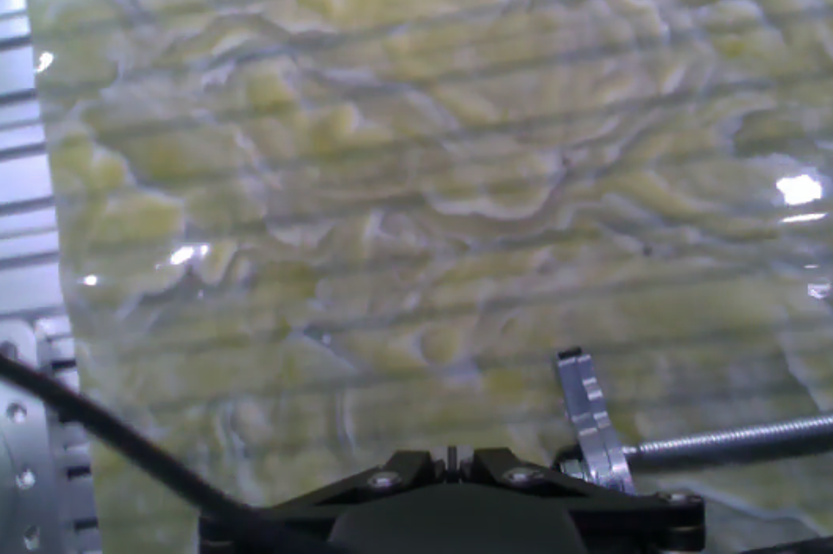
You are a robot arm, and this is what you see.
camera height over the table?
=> 49.2 cm
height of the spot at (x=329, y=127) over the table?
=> 0.0 cm
